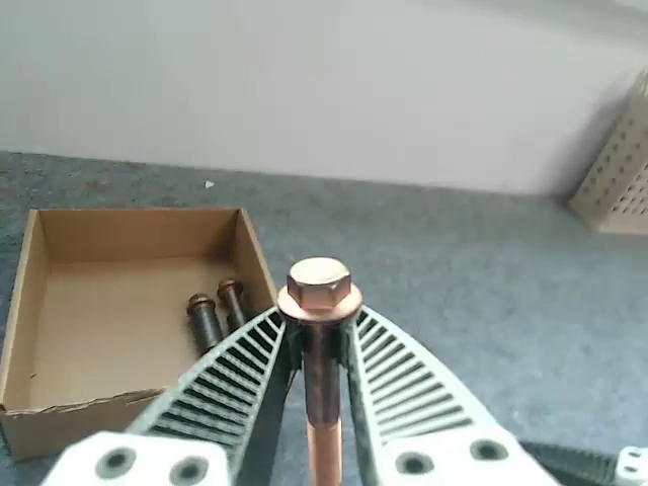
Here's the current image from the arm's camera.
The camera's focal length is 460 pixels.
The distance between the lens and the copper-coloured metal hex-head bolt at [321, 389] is 124 mm.
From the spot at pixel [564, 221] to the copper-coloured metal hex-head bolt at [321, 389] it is 580 mm.
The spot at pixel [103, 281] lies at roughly 344 mm from the camera.
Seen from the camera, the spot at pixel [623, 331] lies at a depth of 458 mm.
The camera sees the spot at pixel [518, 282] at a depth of 478 mm.
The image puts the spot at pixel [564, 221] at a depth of 605 mm.
